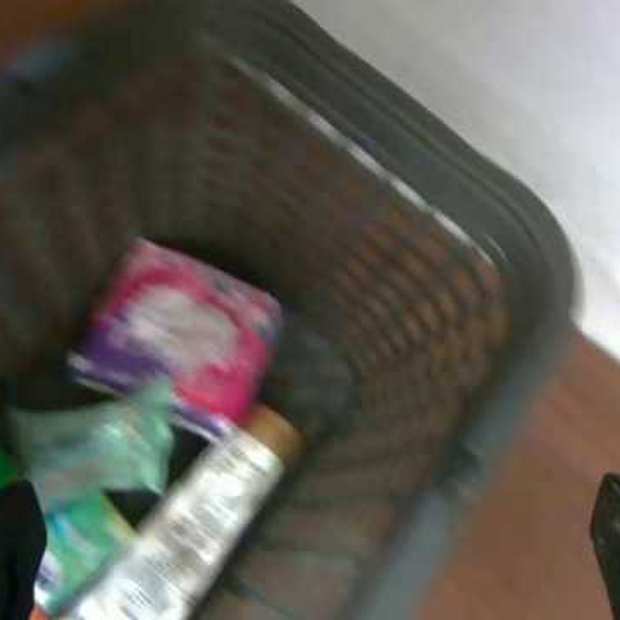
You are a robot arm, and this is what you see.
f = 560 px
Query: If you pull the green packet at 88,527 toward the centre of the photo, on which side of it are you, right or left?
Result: right
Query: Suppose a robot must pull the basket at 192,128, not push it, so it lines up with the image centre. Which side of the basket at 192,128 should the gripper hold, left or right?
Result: right
